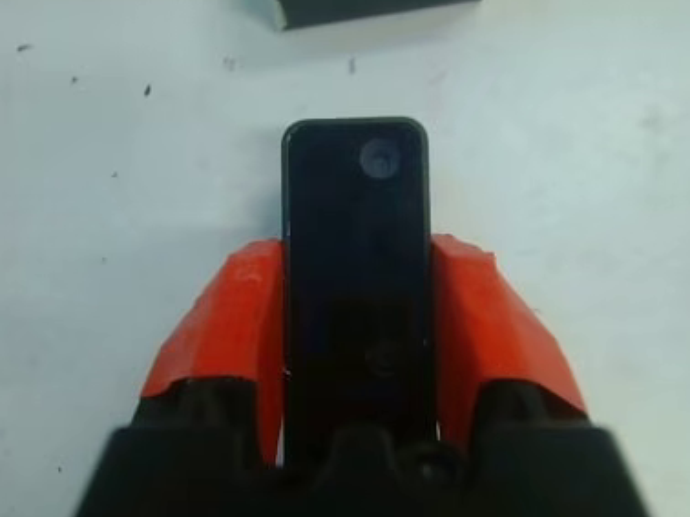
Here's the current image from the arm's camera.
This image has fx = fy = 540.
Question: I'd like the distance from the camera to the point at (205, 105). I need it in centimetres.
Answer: 12.6 cm

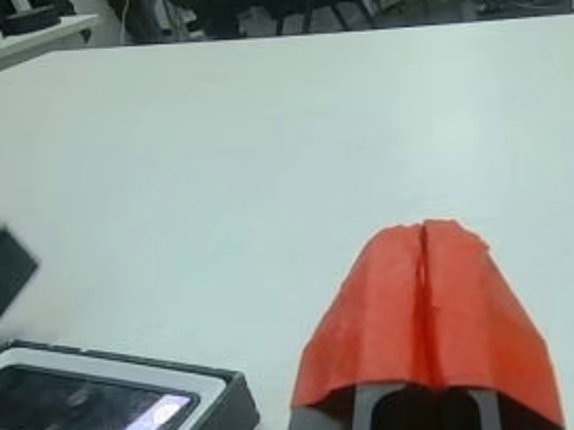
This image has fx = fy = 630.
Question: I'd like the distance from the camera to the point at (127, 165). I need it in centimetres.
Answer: 50.8 cm

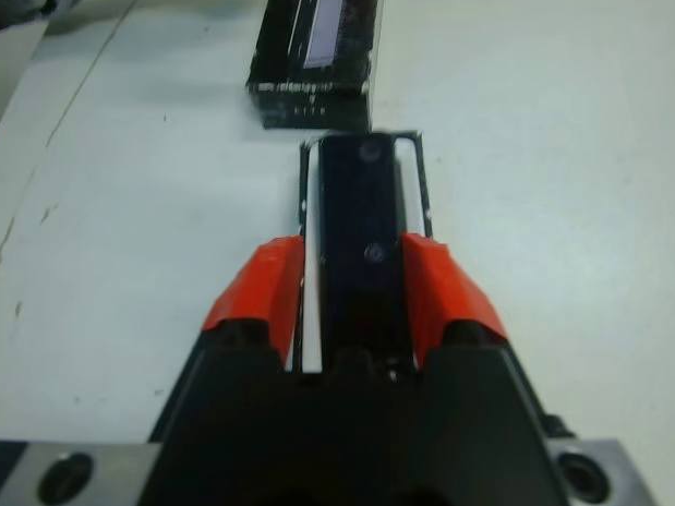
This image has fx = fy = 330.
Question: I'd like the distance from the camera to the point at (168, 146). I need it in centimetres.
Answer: 17.0 cm

